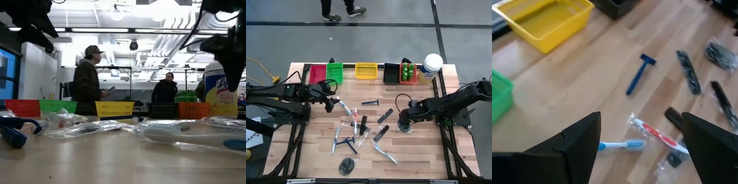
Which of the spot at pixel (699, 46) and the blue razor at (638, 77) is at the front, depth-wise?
the blue razor at (638, 77)
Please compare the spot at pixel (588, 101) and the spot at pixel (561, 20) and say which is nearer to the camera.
the spot at pixel (588, 101)
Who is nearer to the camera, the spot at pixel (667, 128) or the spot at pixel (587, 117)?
the spot at pixel (587, 117)
